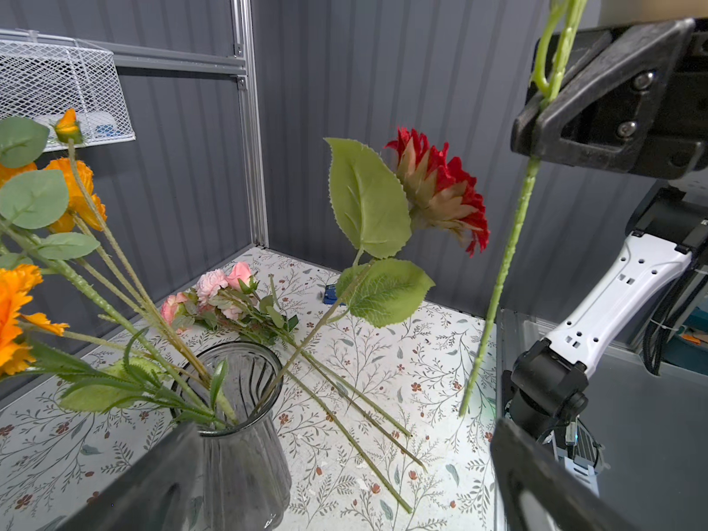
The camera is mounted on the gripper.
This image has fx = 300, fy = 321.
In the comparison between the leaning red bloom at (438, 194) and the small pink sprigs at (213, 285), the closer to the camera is the leaning red bloom.
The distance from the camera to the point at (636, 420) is 53.0cm.
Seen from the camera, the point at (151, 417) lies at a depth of 45.1cm.
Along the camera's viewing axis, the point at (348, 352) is 59.6cm out.
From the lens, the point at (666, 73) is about 15.0cm away.
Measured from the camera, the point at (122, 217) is 57.0cm away.
